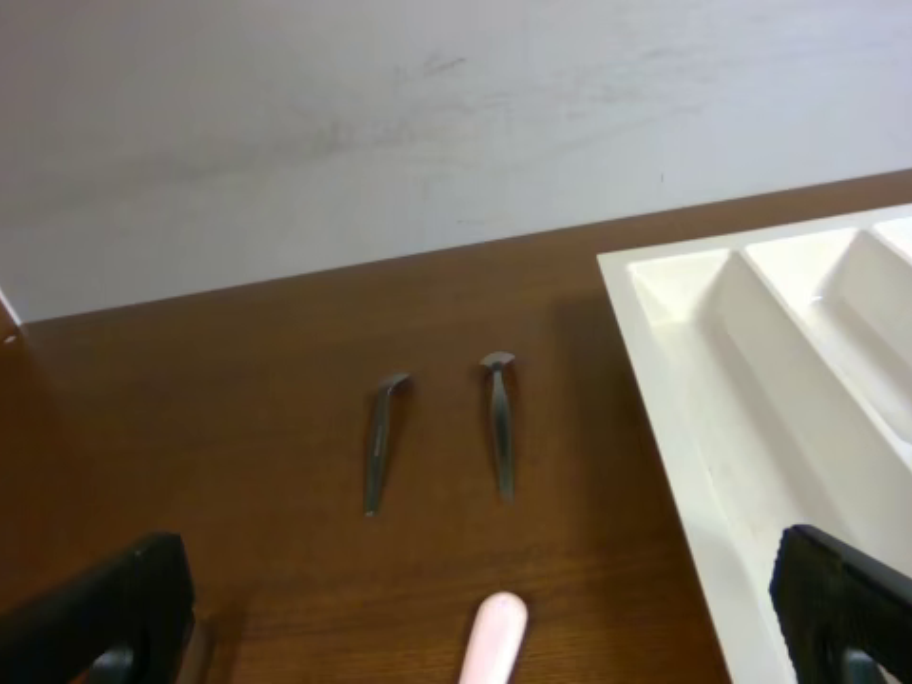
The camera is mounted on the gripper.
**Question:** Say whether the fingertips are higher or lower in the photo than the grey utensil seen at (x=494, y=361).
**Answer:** Lower

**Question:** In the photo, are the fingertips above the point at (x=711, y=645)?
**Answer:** Yes

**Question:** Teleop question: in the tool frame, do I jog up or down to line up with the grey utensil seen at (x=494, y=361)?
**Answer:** Down

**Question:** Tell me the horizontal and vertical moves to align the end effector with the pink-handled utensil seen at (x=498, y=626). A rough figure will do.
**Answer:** Right by 1 cm and down by 15 cm

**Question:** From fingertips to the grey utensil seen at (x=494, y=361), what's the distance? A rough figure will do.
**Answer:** 34 cm

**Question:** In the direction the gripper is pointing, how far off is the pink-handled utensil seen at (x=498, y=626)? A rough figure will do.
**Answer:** 11 cm

